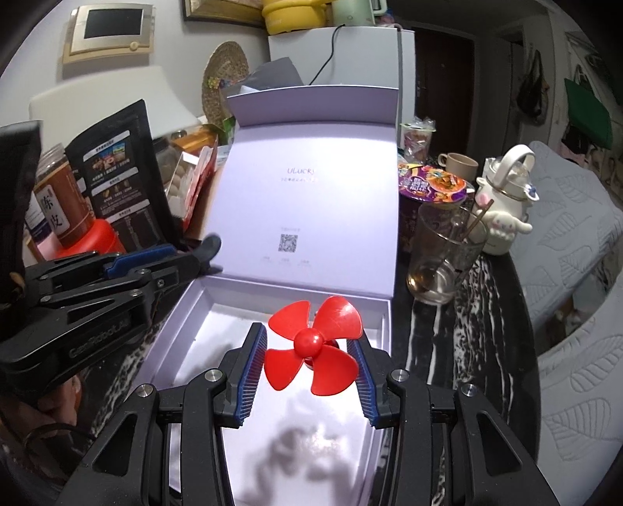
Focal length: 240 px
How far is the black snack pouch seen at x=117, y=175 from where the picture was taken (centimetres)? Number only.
22.9
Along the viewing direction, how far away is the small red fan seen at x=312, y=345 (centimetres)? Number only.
10.2
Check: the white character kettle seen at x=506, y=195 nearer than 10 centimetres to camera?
no
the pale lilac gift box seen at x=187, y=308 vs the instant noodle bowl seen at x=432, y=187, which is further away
instant noodle bowl
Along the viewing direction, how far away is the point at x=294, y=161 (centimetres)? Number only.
26.8
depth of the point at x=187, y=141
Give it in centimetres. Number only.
40.7
